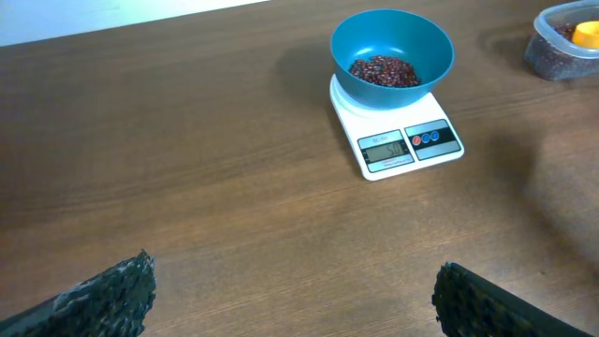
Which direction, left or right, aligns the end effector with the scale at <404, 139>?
right
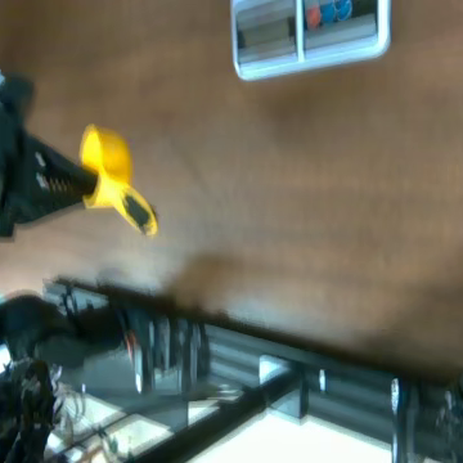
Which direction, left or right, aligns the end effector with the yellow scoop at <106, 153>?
left
